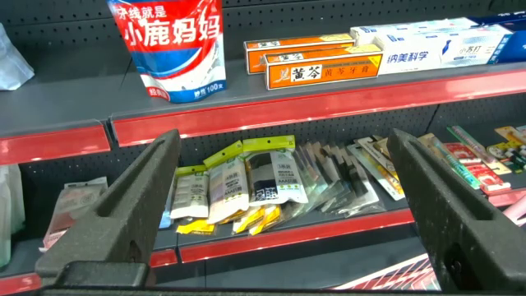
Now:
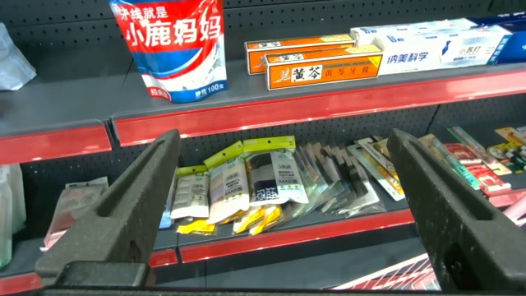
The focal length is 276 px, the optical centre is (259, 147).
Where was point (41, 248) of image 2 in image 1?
[40, 249]
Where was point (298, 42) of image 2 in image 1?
[298, 41]
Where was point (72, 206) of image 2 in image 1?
[71, 206]
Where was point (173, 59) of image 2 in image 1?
[172, 59]
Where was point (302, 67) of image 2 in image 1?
[302, 67]
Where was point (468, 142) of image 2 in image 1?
[468, 142]
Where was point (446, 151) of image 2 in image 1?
[446, 151]
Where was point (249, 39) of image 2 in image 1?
[248, 38]
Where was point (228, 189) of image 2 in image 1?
[227, 189]
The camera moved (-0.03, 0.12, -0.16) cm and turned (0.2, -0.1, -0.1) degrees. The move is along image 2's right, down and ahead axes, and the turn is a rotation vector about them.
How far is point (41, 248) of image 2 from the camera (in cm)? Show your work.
In image 1: (40, 249)
Lens distortion: small
With the camera's turn undone = (40, 249) rotated by (-0.2, 0.1, 0.1) degrees = (40, 250)
Shift in y = 250 - 248 = 2 px, too small to triangulate
Depth by eye ~ 70.7 cm
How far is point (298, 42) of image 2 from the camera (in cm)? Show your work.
In image 1: (298, 41)
Lens distortion: small
With the camera's turn undone = (298, 41) rotated by (-0.2, 0.1, 0.1) degrees = (299, 42)
Shift in x = 299 - 298 = 1 px, too small to triangulate
Depth by eye ~ 45.8 cm
